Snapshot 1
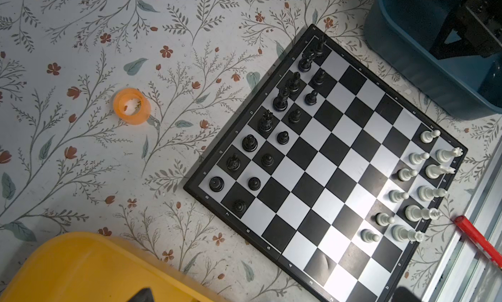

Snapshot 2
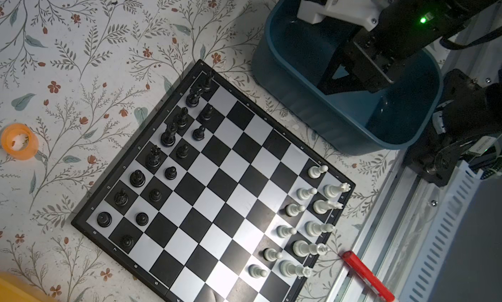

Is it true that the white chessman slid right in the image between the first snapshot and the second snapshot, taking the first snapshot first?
No.
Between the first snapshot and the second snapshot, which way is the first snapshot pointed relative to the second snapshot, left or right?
Left.
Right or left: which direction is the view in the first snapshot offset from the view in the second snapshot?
Left.
